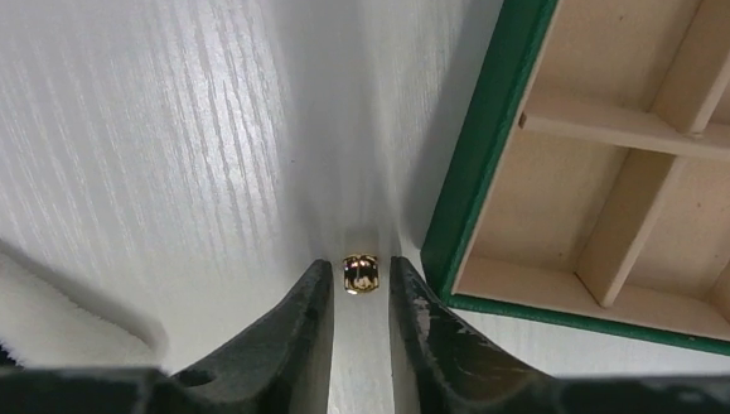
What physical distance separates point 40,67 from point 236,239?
0.061 meters

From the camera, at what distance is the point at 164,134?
13.2cm

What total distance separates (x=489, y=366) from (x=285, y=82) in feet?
0.265

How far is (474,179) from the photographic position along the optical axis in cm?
11.7

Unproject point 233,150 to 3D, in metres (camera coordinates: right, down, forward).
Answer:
(-0.032, -0.014, 0.135)

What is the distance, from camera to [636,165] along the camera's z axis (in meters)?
0.129

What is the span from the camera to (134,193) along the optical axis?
13.9 cm

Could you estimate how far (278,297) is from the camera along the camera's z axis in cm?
15.4

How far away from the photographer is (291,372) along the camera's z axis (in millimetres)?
76

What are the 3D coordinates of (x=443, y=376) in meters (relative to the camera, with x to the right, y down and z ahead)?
(0.010, 0.022, 0.072)

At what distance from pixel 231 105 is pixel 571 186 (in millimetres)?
86

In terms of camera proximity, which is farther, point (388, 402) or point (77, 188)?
point (388, 402)

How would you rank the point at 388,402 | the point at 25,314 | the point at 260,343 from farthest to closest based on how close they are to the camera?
the point at 388,402, the point at 25,314, the point at 260,343

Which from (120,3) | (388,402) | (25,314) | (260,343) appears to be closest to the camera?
(260,343)

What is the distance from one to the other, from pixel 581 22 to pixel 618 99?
0.069ft

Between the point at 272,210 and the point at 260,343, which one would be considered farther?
the point at 272,210

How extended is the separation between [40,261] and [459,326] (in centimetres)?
11.6

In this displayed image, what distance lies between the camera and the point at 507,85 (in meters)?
0.109

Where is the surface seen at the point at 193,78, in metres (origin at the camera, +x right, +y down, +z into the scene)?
(-0.040, -0.030, 0.126)

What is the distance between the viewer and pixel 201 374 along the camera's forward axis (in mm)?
75

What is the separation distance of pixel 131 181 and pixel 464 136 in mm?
84

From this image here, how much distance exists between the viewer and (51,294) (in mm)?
145

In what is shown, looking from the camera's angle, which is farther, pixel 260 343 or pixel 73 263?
pixel 73 263
